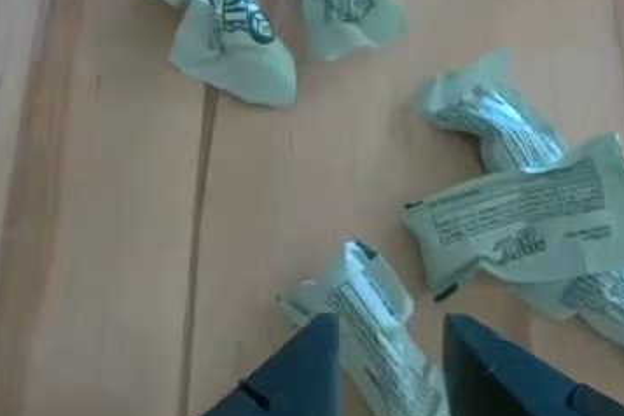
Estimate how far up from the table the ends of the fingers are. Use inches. 1.2 inches
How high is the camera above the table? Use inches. 5.5 inches
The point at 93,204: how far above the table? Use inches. 0.0 inches
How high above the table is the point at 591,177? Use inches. 0.8 inches
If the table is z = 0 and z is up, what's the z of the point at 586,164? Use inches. 0.8 inches
